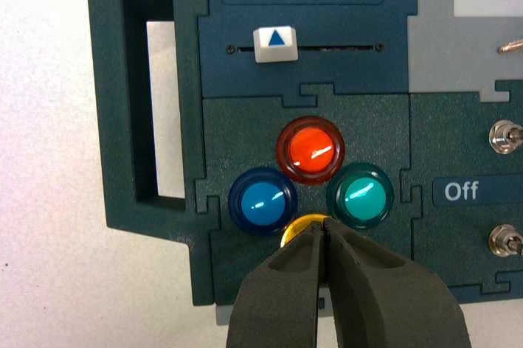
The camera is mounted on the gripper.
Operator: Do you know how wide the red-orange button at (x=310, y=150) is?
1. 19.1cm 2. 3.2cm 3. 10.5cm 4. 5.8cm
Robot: 2
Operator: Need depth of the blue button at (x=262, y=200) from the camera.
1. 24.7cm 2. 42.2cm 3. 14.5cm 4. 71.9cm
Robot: 3
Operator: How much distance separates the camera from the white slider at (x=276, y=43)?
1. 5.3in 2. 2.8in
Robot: 1
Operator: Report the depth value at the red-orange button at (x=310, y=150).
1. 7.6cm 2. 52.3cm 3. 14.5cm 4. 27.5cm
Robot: 3
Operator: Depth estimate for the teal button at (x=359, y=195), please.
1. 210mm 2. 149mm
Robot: 2
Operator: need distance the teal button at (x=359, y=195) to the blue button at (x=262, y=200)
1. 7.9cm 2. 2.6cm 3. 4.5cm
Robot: 3
